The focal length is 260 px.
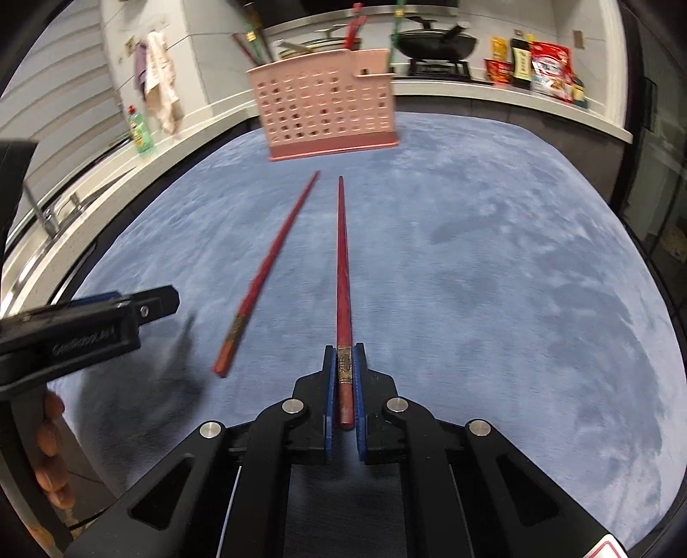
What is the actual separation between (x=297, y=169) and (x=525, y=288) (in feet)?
0.916

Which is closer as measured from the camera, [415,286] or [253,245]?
[415,286]

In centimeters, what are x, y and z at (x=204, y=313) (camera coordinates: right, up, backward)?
(-9.8, -1.7, -16.6)

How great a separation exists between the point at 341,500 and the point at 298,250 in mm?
162

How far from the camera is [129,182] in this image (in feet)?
1.138

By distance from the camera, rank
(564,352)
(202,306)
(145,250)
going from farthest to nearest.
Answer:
1. (145,250)
2. (202,306)
3. (564,352)

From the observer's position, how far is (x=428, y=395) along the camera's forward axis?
0.113 meters

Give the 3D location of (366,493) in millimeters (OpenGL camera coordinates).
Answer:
(9, -86, -87)

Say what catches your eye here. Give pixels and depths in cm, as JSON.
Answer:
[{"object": "pink perforated utensil holder", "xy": [326, 112], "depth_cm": 28.8}, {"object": "blue mat", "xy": [494, 279], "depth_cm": 15.0}]

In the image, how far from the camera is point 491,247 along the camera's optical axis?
0.169 m

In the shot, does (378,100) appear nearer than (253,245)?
No

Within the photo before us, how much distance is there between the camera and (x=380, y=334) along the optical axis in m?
0.139

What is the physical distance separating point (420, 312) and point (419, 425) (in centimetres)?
8.7

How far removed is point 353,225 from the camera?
0.674 ft

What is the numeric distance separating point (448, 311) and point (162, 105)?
1067mm

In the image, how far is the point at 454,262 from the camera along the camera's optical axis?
0.165m

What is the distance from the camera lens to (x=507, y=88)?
52.0 cm

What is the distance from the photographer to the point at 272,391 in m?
0.125
